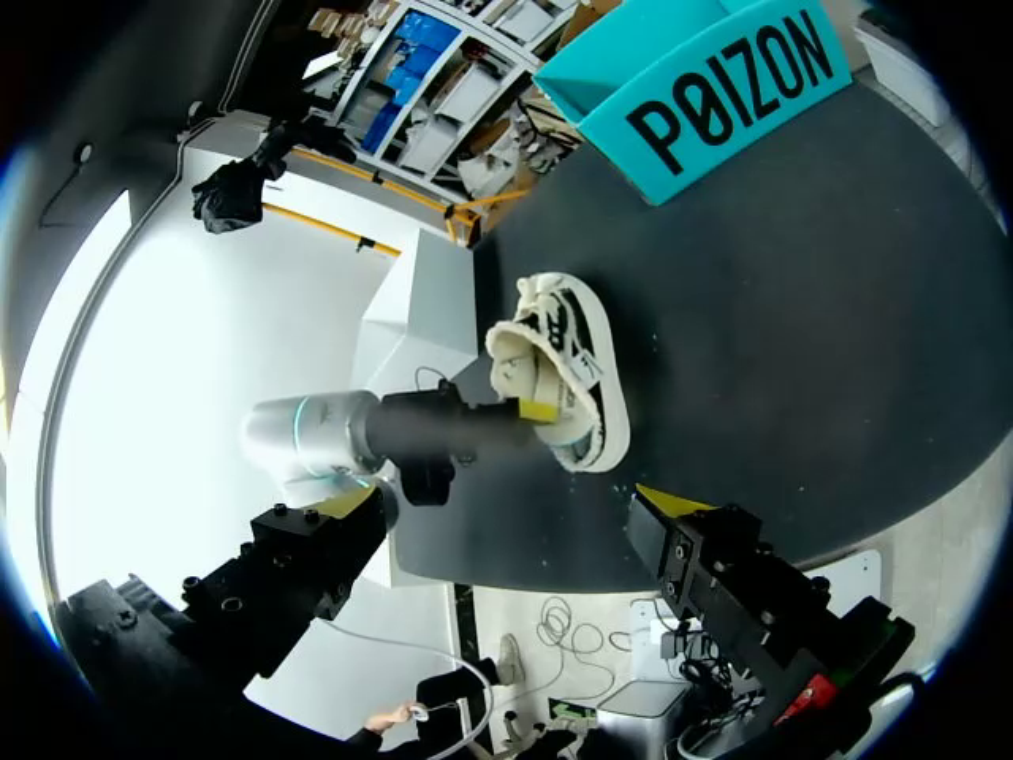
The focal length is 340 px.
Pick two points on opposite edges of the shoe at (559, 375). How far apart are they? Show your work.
Physical size: about 13.4 cm
Endpoints: (494, 389), (615, 364)
Size in the image = sqrt((615 - 494)^2 + (389 - 364)^2) = 124 px
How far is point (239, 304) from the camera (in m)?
1.300
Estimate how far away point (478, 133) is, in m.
2.112
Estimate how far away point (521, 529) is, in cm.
41.0
